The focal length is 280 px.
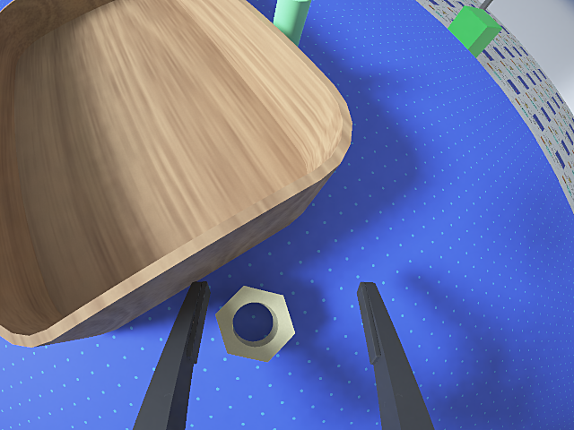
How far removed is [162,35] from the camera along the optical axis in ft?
0.582

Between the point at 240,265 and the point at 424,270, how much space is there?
0.113 meters

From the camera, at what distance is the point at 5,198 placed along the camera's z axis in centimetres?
10.1

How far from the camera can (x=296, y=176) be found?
0.519 feet

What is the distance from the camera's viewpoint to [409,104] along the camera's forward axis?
0.203m

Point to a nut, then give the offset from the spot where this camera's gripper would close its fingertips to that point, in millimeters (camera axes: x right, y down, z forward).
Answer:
[261, 346], offset (-10, 25, -7)

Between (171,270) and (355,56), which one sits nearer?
(171,270)

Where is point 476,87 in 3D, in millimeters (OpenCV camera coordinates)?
(216, -145, 242)

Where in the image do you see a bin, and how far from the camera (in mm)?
(146, 153), 146 mm

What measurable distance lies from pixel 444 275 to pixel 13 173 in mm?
293

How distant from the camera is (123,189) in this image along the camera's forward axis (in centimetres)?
13.7

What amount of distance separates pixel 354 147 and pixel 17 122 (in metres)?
0.256

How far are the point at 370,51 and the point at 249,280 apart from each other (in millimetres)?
221

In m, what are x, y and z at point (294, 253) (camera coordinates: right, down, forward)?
(0.004, 0.020, 0.148)

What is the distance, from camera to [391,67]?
214 mm

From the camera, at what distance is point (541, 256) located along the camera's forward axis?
189 millimetres

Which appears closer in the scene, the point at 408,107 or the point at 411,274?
the point at 411,274

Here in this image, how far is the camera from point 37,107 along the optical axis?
0.457 ft

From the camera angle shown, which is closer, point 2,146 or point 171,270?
point 171,270
